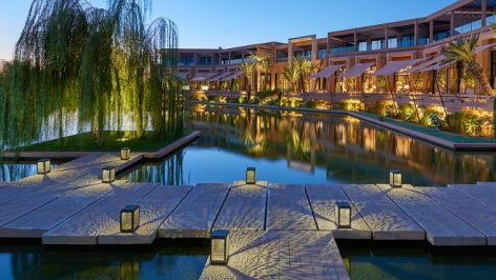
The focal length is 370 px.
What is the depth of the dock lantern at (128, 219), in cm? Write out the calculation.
Endpoints: (129, 205), (129, 232)
Physical size ≈ 39.7 cm
Size in the image = 232 − 205 = 27 px
Depth = focal length × physical size ÷ size in the image = 370 × 39.7 ÷ 27 = 544.0 cm
